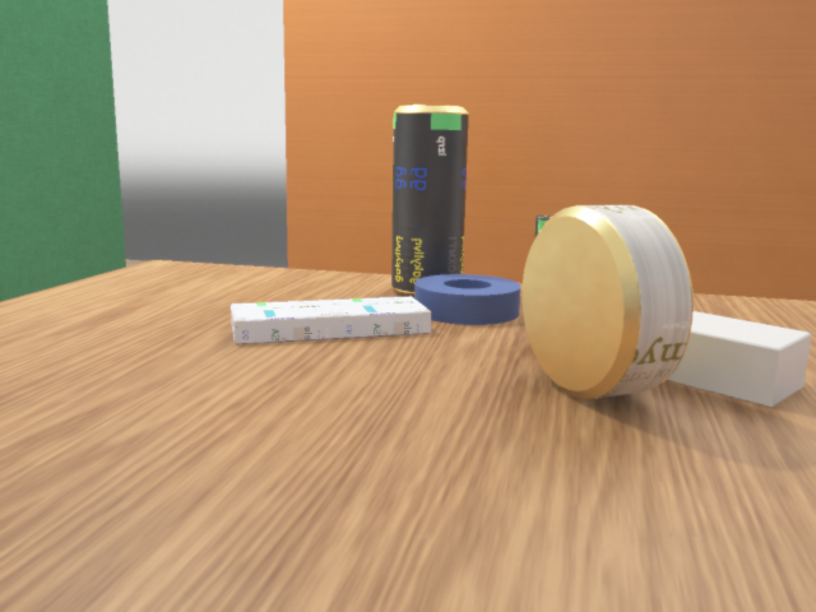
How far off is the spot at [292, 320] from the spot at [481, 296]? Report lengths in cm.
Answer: 11.8
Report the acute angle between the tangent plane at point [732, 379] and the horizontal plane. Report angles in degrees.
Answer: 90
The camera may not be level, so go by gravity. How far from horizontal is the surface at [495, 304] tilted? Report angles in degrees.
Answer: 90
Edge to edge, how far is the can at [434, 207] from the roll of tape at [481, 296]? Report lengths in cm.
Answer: 0.5
